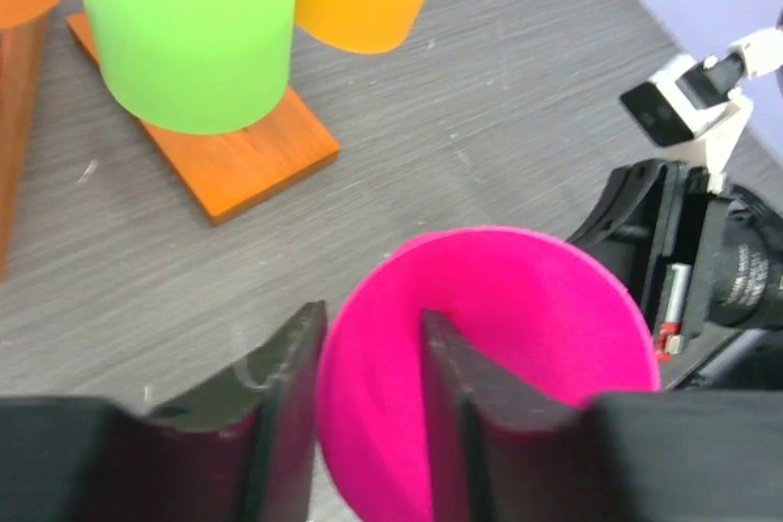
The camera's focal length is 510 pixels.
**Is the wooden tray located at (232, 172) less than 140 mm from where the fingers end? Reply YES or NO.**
NO

